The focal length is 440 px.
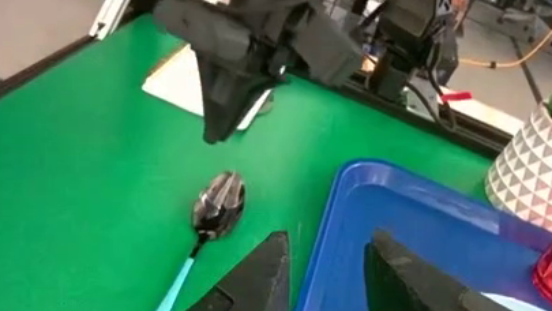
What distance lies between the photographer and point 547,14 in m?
4.09

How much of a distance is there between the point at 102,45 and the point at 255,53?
0.31m

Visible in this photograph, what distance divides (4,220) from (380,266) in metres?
0.33

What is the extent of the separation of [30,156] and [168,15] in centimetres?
20.9

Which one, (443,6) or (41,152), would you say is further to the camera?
(443,6)

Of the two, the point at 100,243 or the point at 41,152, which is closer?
the point at 100,243

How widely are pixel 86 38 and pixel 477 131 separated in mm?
548

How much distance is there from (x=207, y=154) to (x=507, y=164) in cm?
35.4

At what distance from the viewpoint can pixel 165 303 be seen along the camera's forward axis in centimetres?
31.6

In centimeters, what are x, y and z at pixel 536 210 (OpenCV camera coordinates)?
(29.7, 6.3, 48.6)

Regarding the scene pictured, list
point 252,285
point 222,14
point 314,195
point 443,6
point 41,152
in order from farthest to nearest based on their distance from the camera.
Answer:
1. point 443,6
2. point 314,195
3. point 41,152
4. point 222,14
5. point 252,285

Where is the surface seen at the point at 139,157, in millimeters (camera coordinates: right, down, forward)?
(-128, 2, 424)

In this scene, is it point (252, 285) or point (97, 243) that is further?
point (97, 243)

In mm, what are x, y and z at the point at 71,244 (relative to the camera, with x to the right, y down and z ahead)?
(-153, 67, 334)

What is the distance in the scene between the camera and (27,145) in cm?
39.6

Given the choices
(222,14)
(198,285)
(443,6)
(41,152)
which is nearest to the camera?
(222,14)

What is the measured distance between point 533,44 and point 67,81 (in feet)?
15.27

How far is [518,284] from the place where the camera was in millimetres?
436

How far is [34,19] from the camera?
2.11m

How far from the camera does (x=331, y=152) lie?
0.52m

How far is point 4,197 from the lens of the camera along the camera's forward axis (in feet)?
1.15

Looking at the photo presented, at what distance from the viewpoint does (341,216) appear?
1.435 ft

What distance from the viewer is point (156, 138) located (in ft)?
1.48
